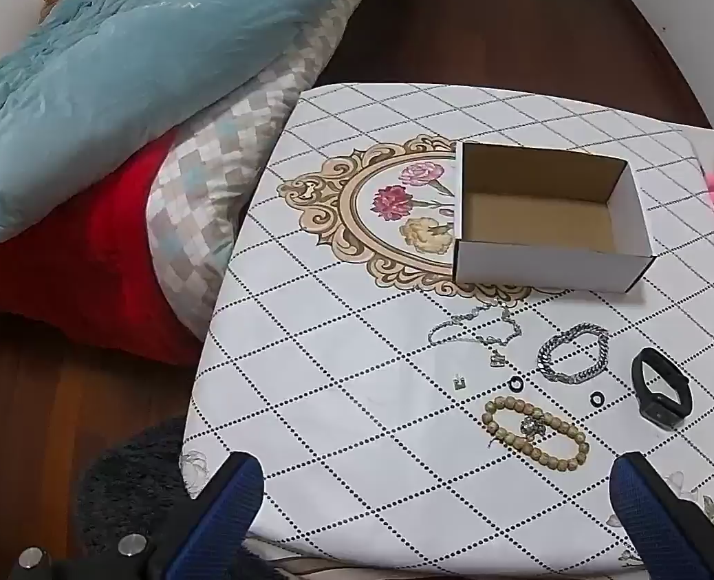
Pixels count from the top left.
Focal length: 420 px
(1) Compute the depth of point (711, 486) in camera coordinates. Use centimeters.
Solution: approx. 25.4 centimeters
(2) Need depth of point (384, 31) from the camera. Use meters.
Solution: approx. 1.447 meters
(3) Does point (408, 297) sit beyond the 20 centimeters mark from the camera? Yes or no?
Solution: yes
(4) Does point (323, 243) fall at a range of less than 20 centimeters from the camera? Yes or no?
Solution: no
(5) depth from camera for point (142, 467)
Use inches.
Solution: approx. 13.6 inches
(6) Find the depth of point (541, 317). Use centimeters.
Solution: approx. 36.4 centimeters
